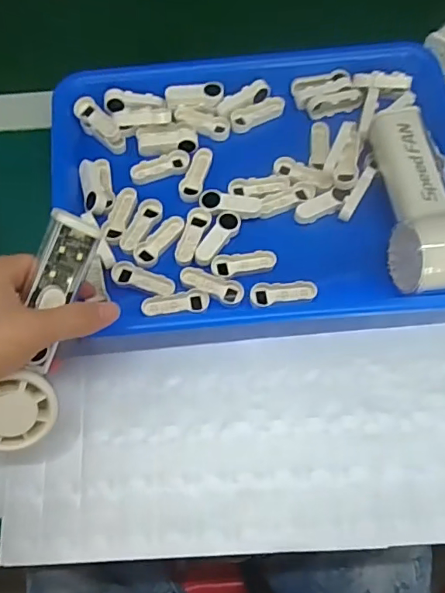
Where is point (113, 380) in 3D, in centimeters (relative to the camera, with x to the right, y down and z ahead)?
(-8.2, 6.4, 36.2)

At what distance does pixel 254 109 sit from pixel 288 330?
8.05 inches

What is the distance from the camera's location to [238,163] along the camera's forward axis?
46.9 cm

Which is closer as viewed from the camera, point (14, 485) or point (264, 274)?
point (14, 485)

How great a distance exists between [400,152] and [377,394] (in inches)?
7.37

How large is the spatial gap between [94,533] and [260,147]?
354mm

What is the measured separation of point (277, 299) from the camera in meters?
0.387

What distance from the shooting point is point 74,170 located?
1.386 feet

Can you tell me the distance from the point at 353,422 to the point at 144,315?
0.568 ft

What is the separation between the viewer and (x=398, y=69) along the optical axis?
1.523 ft

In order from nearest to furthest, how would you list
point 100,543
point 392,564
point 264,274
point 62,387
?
point 100,543 → point 62,387 → point 264,274 → point 392,564

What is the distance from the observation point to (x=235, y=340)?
37.7 cm

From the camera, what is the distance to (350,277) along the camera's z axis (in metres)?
0.399

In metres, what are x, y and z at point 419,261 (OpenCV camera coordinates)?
(0.136, -0.023, 0.358)

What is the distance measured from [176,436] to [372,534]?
15.0cm

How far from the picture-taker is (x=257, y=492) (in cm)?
33.6

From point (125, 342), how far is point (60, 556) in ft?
0.516

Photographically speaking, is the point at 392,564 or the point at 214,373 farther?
the point at 392,564

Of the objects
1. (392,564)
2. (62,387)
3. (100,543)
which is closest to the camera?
(100,543)

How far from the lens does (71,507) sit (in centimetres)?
32.8

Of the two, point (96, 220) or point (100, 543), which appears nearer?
point (100, 543)

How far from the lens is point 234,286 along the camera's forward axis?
387 mm

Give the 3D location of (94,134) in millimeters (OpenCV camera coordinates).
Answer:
(-112, -139, 445)
